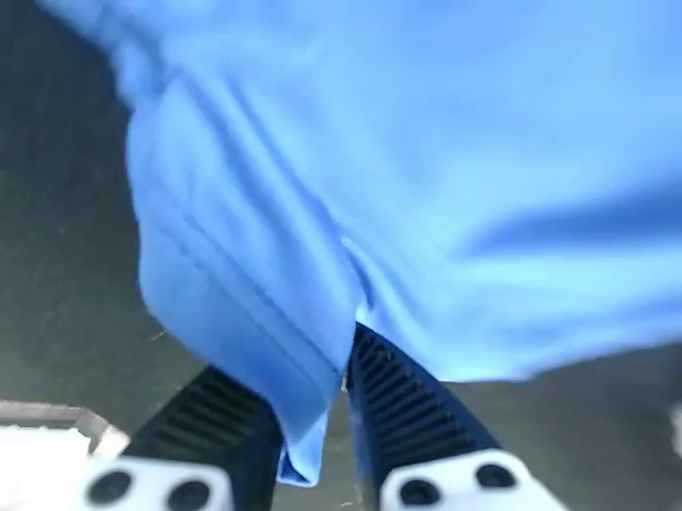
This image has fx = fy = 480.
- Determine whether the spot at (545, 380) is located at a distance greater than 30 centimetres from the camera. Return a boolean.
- false
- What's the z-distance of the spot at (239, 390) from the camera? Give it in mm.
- About 99 millimetres from the camera.
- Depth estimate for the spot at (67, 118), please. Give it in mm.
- 142 millimetres, roughly.
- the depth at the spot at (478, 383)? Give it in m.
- It's about 0.172 metres away.
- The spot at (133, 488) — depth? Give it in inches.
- Maybe 2.9 inches.
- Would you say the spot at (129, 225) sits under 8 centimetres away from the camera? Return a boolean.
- false
